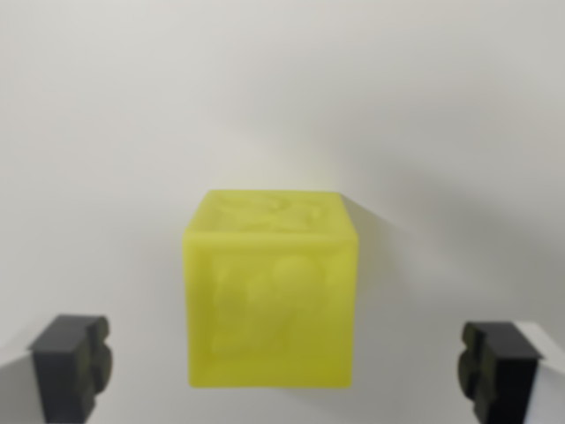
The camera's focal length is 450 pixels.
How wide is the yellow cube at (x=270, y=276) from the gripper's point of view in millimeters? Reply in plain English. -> About 53 millimetres, judging by the image.
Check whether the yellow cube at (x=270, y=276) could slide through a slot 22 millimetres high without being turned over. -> no
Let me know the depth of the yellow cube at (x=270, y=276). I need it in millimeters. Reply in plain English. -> 142 millimetres, roughly.
